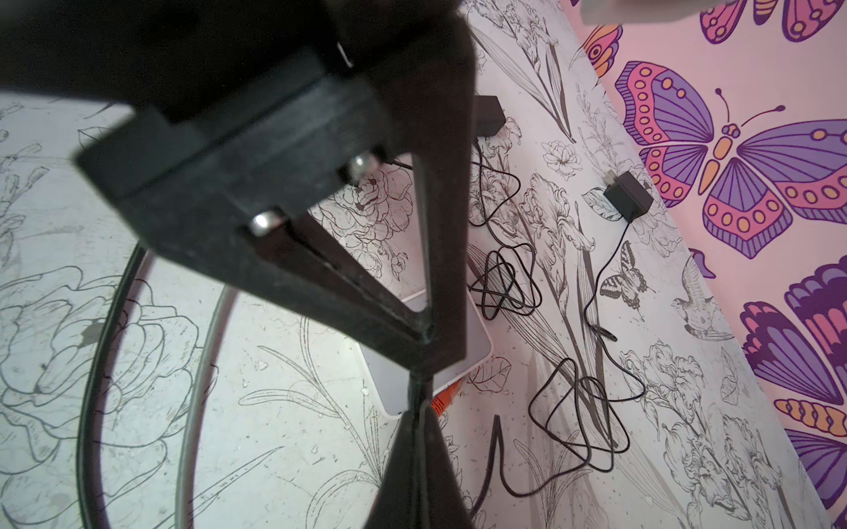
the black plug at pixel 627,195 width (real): 54mm.
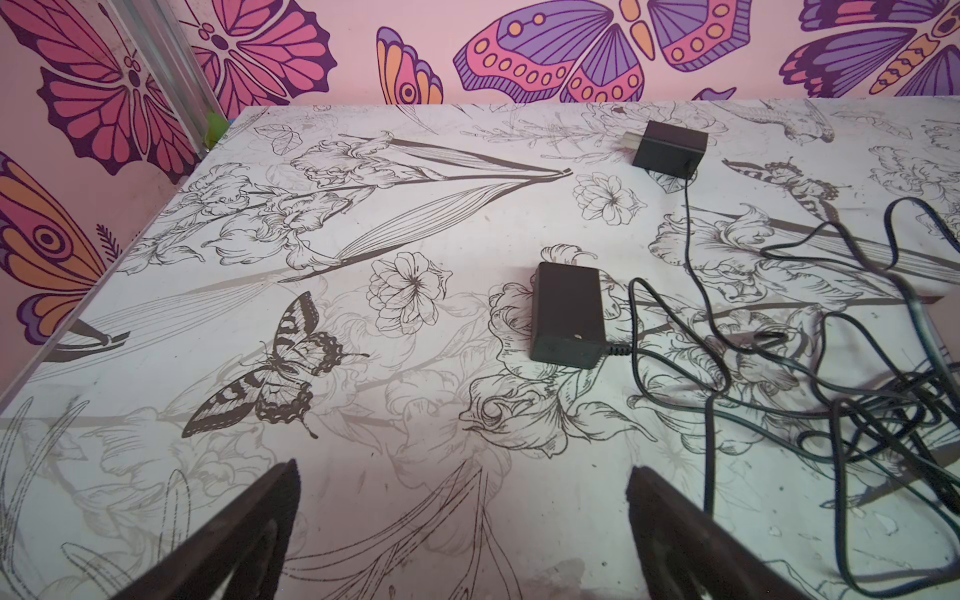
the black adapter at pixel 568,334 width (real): 36mm.
